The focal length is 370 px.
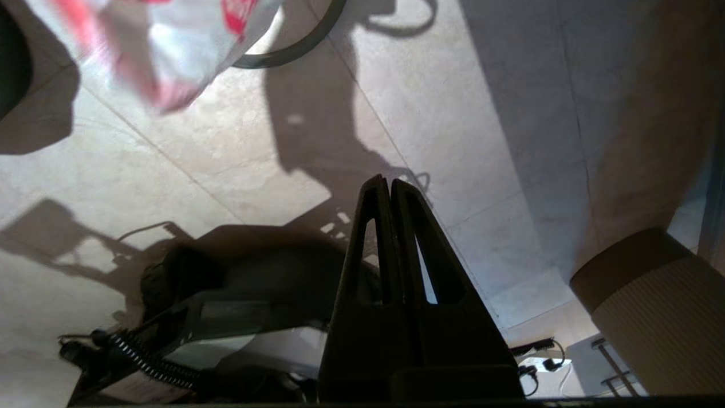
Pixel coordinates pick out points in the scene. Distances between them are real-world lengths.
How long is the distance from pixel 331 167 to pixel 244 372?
344 millimetres

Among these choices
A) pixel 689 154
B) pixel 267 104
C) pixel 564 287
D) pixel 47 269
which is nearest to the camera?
pixel 267 104

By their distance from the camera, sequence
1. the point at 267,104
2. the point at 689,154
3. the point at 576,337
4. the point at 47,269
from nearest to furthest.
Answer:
the point at 267,104 → the point at 47,269 → the point at 689,154 → the point at 576,337

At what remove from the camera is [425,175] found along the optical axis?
0.684 meters

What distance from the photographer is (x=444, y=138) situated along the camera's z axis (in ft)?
2.102

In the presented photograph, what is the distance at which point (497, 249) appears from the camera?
85.5 centimetres

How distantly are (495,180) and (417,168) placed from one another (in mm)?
169

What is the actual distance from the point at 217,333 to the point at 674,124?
0.896m

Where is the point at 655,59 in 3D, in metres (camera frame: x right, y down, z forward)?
(0.496, -0.244, 0.621)

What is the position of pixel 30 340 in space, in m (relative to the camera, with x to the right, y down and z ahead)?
(-0.695, 0.285, 0.771)

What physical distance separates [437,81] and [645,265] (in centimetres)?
67.6

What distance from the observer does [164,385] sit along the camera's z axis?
510 millimetres

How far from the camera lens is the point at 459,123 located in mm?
627

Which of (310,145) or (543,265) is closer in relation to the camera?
(310,145)

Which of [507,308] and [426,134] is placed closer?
[426,134]

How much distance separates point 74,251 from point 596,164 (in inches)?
39.42

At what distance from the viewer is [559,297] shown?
1031 millimetres

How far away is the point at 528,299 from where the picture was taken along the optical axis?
3.322 ft

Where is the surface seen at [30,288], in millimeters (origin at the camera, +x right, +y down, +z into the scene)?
(-619, 157, 685)

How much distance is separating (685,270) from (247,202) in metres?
0.906

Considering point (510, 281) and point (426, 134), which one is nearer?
point (426, 134)

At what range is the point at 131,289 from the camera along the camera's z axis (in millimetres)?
732

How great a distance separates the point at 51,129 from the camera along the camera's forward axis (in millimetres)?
513
